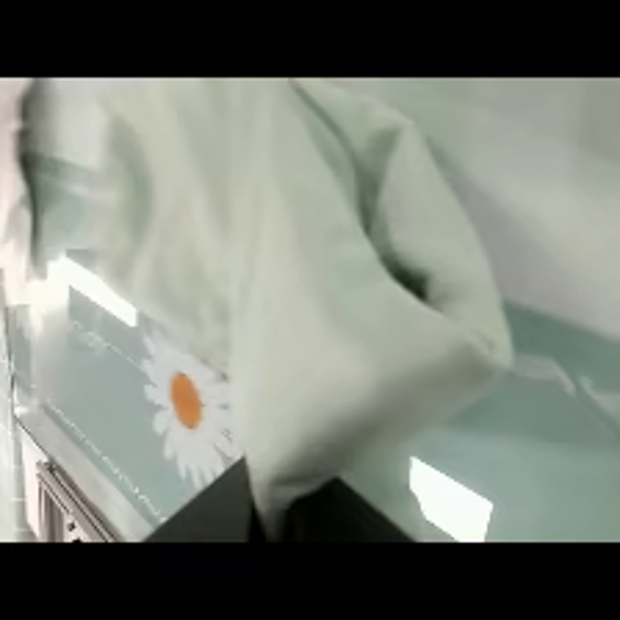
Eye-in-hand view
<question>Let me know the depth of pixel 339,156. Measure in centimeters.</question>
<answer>24.9 cm</answer>
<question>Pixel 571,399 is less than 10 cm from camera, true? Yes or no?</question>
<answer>No</answer>
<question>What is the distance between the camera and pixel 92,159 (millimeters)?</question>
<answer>472 mm</answer>
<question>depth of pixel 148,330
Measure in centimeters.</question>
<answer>46.4 cm</answer>
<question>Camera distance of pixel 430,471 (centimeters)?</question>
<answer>26.8 cm</answer>
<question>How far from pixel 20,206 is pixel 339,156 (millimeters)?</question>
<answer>424 mm</answer>
